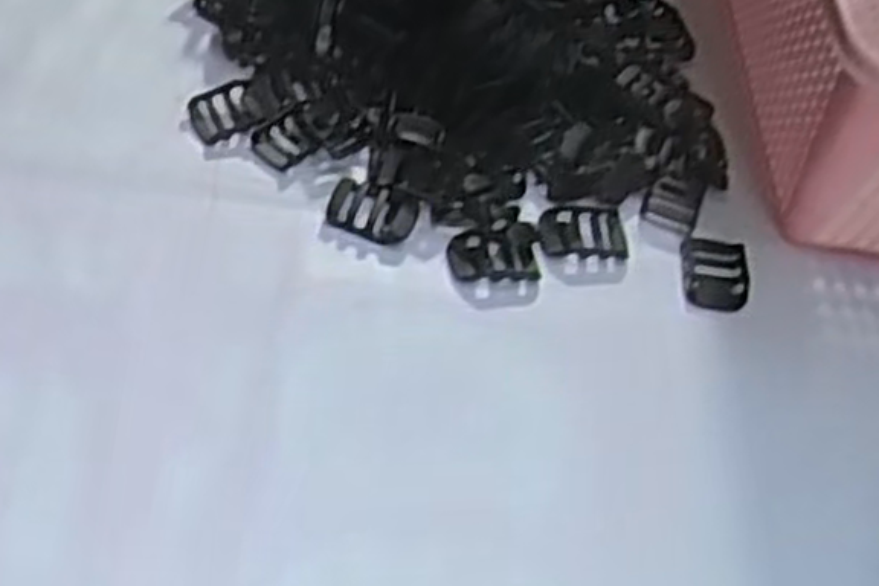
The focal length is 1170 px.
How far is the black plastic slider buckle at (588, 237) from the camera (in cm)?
52.4
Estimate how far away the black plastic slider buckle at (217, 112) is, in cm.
55.1
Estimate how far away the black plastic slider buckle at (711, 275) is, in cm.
51.9
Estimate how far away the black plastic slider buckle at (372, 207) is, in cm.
52.0
